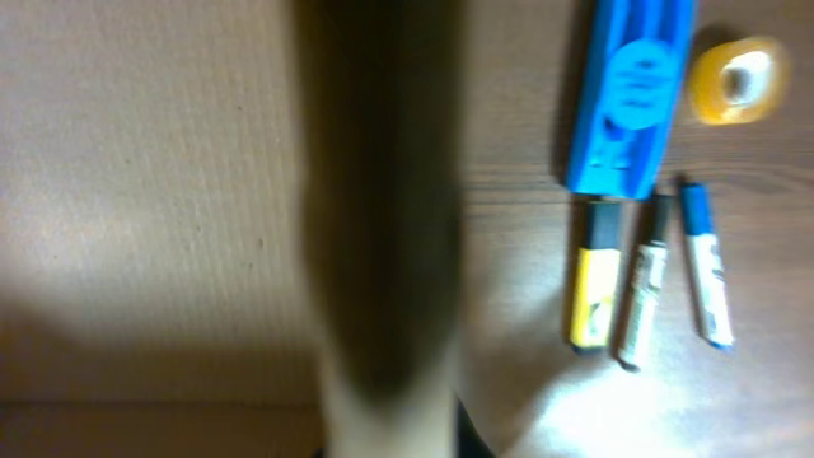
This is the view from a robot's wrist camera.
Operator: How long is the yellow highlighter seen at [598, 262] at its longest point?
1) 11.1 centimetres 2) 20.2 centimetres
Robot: 1
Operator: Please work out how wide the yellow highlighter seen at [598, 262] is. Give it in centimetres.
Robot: 2.9 centimetres.
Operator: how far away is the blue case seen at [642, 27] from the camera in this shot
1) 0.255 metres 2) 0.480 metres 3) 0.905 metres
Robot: 1
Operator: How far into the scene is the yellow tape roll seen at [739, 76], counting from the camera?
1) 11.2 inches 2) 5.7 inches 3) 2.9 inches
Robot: 1
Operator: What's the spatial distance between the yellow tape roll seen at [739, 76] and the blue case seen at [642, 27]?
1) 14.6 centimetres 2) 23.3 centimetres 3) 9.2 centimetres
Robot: 3
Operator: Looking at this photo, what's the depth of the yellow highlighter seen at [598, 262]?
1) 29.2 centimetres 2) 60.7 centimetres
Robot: 1
